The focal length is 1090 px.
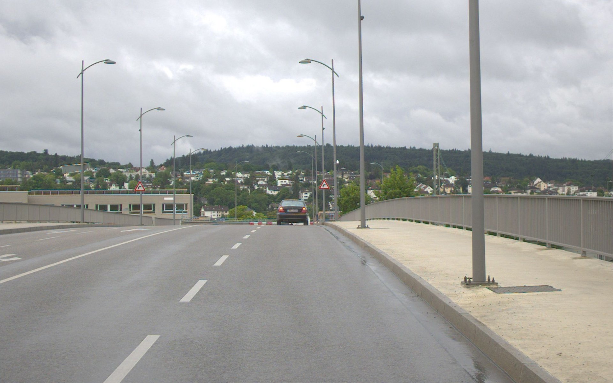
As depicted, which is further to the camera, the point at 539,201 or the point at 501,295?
the point at 539,201

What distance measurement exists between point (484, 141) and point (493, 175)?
483 mm

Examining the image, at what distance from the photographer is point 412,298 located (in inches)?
508

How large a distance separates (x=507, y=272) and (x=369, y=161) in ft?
70.9

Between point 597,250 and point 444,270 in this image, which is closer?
point 444,270

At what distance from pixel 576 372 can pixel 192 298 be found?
6.66 meters

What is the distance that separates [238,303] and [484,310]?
3.17 metres

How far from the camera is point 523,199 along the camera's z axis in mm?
23115

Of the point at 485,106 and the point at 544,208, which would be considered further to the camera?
the point at 544,208

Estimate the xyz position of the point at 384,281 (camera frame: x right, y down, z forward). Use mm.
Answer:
(1161, 1350, 15853)

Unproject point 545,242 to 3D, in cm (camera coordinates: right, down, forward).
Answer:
(462, 104, 2099)

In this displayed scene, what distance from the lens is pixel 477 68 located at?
13.7m

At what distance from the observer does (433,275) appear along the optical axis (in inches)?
575

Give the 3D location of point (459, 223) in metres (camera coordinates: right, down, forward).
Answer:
(4.58, 1.04, 32.37)

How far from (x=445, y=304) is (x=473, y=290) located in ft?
1.20

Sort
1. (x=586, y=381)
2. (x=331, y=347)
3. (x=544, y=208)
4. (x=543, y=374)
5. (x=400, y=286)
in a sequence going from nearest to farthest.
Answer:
(x=586, y=381)
(x=543, y=374)
(x=331, y=347)
(x=400, y=286)
(x=544, y=208)

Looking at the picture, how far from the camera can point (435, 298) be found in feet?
41.9

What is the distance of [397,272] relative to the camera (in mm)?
17543

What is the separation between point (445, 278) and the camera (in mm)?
14087

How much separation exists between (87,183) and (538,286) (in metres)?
48.2

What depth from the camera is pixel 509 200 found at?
979 inches

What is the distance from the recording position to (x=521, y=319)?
911 centimetres

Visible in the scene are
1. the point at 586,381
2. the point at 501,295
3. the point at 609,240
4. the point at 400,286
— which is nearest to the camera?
the point at 586,381
